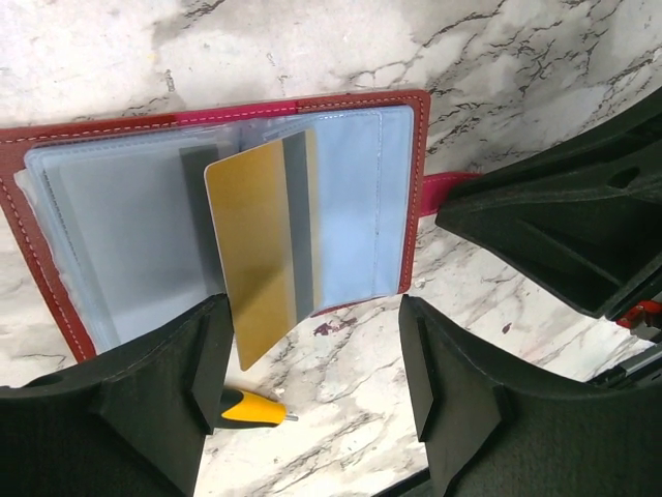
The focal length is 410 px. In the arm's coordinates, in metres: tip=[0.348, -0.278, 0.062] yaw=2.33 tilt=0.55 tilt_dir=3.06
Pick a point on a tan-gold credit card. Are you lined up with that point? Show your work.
Tan-gold credit card: at (259, 243)
Where the gripper would land: (294, 273)
Gap right in the picture ≈ -0.015 m
Gap up in the picture ≈ 0.020 m
Picture right, in the arm's axes = (cos(yaw), sin(yaw)) = (cos(2.33), sin(2.33)) = (-0.688, 0.725)
Picture up, in the arm's axes = (-sin(yaw), cos(yaw)) = (-0.725, -0.688)
Move = gap right · picture right + gap up · picture up = -0.015 · (-0.688, 0.725) + 0.020 · (-0.725, -0.688) = (-0.004, -0.025) m
Goal = tip + move = (0.348, -0.278) + (-0.004, -0.025) = (0.344, -0.303) m
Length of the move = √((-0.004)² + (-0.025)²) = 0.025 m
Lined up (within 0.02 m)? 0.025 ≥ 0.02, so no
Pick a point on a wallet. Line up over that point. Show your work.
Wallet: at (357, 202)
Where the gripper would land: (294, 273)
Gap right in the picture ≈ 0.033 m
Gap up in the picture ≈ 0.023 m
Picture right, in the arm's axes = (cos(yaw), sin(yaw)) = (cos(2.33), sin(2.33)) = (-0.688, 0.725)
Picture up, in the arm's axes = (-sin(yaw), cos(yaw)) = (-0.725, -0.688)
Move = gap right · picture right + gap up · picture up = 0.033 · (-0.688, 0.725) + 0.023 · (-0.725, -0.688) = (-0.039, 0.008) m
Goal = tip + move = (0.348, -0.278) + (-0.039, 0.008) = (0.309, -0.270) m
Length of the move = √((-0.039)² + 0.008²) = 0.040 m
Lined up before the move (within 0.02 m)? 0.040 ≥ 0.02, so no
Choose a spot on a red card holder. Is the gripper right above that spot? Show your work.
Red card holder: at (362, 109)
Where the gripper would land: (294, 273)
Gap right in the picture ≈ 0.034 m
Gap up in the picture ≈ 0.061 m
Picture right, in the arm's axes = (cos(yaw), sin(yaw)) = (cos(2.33), sin(2.33)) = (-0.688, 0.725)
Picture up, in the arm's axes = (-sin(yaw), cos(yaw)) = (-0.725, -0.688)
Move = gap right · picture right + gap up · picture up = 0.034 · (-0.688, 0.725) + 0.061 · (-0.725, -0.688) = (-0.068, -0.017) m
Goal = tip + move = (0.348, -0.278) + (-0.068, -0.017) = (0.280, -0.295) m
Length of the move = √((-0.068)² + (-0.017)²) = 0.070 m
Lined up (within 0.02 m)? 0.070 ≥ 0.02, so no
